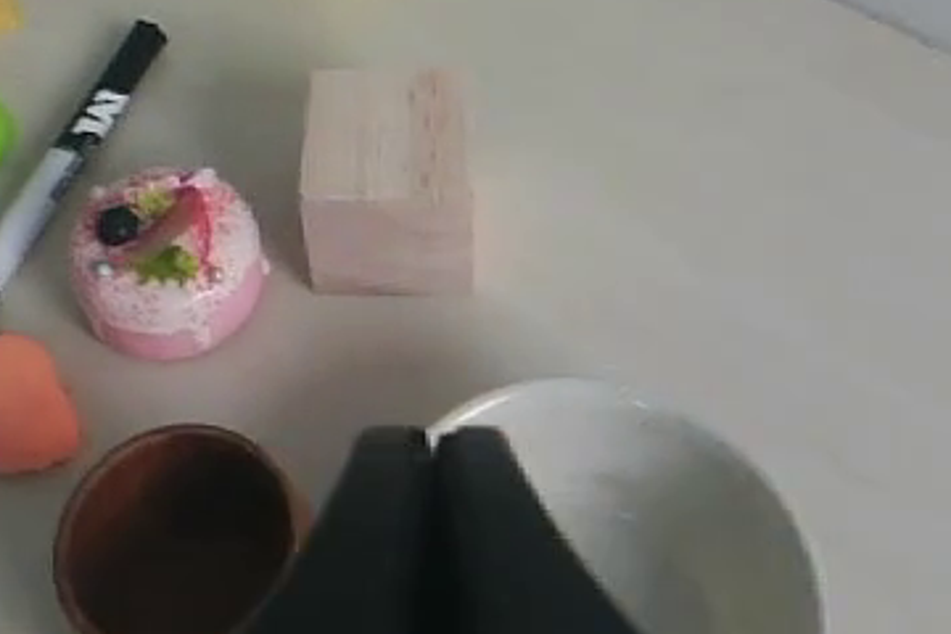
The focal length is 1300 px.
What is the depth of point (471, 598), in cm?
8.7
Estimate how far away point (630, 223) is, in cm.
50.5
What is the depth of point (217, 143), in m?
0.534
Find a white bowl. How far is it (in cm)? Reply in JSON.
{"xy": [685, 537], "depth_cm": 40.0}
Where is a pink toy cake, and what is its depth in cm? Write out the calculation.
Location: (170, 265)
Edge pixels: (76, 294), (257, 233)
Apparent size = sqrt((257 - 76)**2 + (294 - 233)**2) = 191 px
True size ~ 6.5 cm
Distance = focal length * true size / apparent size = 1300 * 6.5 / 191 = 44.2 cm
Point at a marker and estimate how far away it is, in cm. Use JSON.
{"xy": [88, 128], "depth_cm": 52.5}
